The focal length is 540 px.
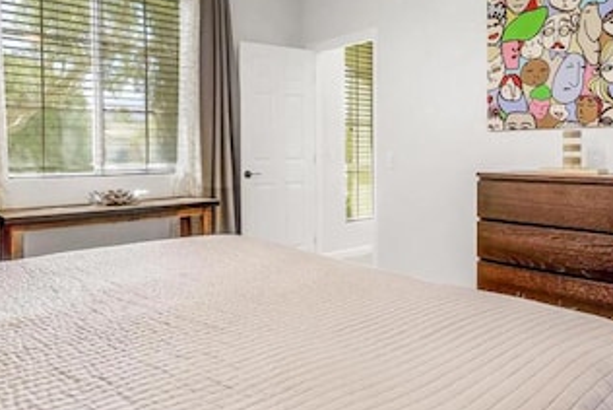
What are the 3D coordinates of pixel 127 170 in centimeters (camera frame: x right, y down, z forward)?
(-134, -27, 405)

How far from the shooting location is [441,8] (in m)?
3.75

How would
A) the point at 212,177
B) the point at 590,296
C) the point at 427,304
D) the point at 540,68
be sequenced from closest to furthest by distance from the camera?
the point at 427,304, the point at 590,296, the point at 540,68, the point at 212,177

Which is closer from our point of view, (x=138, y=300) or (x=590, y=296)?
(x=138, y=300)

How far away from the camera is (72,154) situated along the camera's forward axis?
379cm

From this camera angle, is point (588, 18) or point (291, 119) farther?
point (291, 119)

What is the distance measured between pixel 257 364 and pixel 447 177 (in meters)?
2.96

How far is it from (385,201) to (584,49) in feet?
5.97

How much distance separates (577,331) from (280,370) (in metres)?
0.74

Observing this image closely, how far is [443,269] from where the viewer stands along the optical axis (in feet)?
12.9

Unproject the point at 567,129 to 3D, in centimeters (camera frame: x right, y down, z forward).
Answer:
(148, -44, 308)

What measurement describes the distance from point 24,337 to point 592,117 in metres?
2.94

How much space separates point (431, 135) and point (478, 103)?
0.44 meters

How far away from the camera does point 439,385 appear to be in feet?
3.36

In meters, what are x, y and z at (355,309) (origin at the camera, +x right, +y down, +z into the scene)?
(0.13, 0.28, 1.51)

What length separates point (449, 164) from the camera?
3.80m

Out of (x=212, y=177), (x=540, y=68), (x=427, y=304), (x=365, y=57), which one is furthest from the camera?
(x=365, y=57)

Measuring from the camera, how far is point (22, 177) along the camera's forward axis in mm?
3584

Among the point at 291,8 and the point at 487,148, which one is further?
the point at 291,8

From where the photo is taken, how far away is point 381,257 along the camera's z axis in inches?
172

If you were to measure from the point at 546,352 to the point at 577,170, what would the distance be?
1926mm

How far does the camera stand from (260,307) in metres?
1.53

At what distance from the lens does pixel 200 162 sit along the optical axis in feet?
13.9
